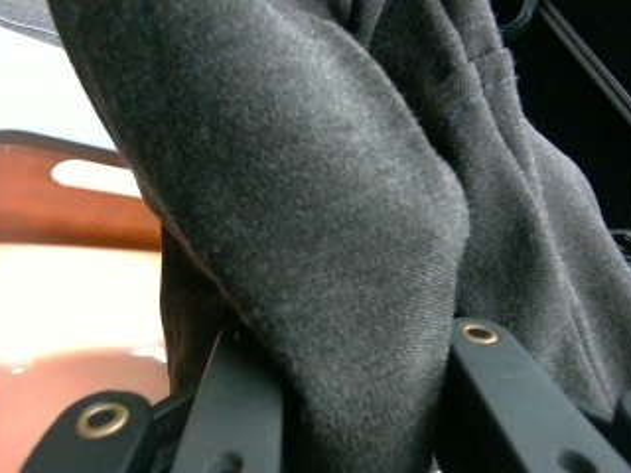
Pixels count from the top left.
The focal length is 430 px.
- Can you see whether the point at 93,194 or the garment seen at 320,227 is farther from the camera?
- I think the point at 93,194.
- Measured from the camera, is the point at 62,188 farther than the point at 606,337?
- Yes.
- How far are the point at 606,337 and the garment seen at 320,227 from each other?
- Around 10.7 centimeters, point to point.
